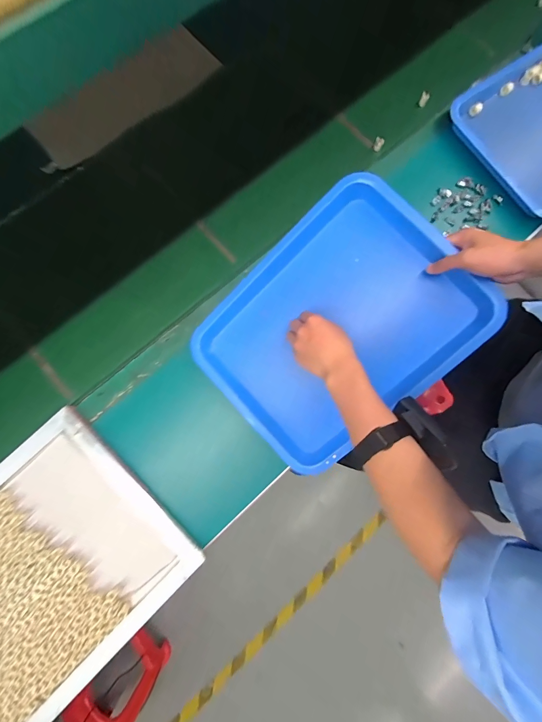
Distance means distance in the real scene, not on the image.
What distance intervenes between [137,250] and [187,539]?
0.66 meters

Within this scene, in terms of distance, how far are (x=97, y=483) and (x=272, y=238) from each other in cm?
63.7

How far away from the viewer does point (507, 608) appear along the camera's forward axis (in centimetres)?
21.6

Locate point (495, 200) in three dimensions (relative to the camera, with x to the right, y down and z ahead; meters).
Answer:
(0.493, -0.354, 0.667)

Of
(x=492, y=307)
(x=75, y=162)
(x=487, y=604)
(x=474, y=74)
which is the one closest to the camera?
(x=487, y=604)

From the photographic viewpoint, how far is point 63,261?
2.320ft

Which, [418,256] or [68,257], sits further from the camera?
[68,257]

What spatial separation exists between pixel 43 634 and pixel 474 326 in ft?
2.79

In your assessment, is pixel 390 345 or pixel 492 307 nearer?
pixel 492 307

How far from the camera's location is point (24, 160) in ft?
2.05

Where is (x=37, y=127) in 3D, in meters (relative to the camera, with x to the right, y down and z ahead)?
(-0.464, -0.464, 0.604)

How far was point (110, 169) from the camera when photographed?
0.66 m

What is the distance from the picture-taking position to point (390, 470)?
13.59 inches

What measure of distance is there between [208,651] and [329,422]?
1.63m

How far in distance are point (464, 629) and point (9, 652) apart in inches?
26.61

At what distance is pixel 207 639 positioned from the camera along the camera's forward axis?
4.980 ft

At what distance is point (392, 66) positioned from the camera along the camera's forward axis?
111.5cm

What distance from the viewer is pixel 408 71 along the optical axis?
776mm

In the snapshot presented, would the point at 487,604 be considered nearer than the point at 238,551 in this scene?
Yes

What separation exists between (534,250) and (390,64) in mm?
1180

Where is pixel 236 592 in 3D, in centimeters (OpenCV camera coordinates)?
(-19.2, 128.7, 168.7)

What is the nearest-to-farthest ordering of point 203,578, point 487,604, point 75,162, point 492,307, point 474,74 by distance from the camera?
point 487,604 → point 492,307 → point 75,162 → point 474,74 → point 203,578

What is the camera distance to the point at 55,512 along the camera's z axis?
1.745ft
